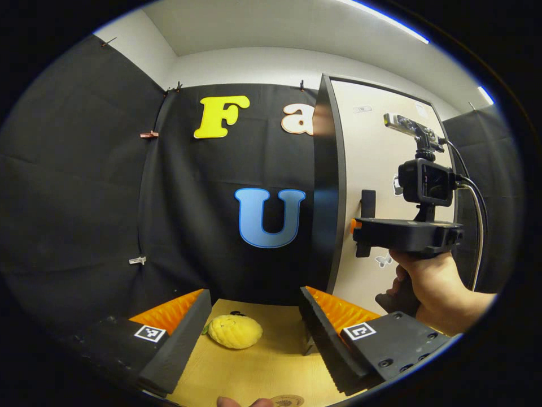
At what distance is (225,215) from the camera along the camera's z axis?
79.9cm

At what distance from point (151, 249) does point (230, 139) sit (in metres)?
0.75

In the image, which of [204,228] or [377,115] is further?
[204,228]

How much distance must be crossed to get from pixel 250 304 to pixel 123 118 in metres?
1.20

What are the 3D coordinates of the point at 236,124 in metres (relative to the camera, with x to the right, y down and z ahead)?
(-0.166, -0.464, 0.834)

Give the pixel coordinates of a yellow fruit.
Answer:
[234, 332]

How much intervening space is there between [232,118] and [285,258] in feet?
2.73

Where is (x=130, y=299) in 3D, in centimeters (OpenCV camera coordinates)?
(-65.5, 52.8, 55.0)

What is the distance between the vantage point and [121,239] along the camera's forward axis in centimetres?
57.6

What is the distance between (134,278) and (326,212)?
2.953ft

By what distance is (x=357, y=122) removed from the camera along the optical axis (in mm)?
346

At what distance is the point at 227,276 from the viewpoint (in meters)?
0.78

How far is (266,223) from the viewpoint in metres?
0.81

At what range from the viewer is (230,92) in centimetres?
84.6

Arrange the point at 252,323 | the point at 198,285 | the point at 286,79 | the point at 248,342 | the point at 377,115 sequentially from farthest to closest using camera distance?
the point at 286,79 > the point at 198,285 > the point at 252,323 > the point at 248,342 > the point at 377,115

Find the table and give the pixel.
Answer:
(259,369)

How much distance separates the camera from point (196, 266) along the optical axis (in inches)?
30.53

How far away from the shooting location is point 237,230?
79.7cm

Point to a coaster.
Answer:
(288, 401)

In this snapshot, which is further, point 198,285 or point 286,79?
point 286,79
